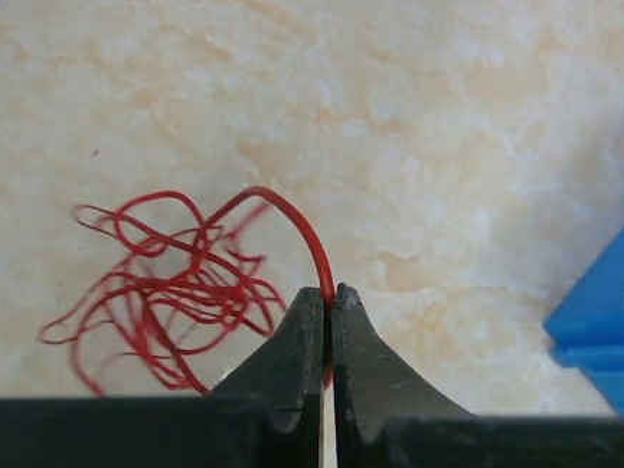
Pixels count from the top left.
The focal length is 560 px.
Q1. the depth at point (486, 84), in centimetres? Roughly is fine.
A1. Point (486, 84) sits about 45 cm away.

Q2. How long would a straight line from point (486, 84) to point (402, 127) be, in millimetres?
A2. Straight line: 87 mm.

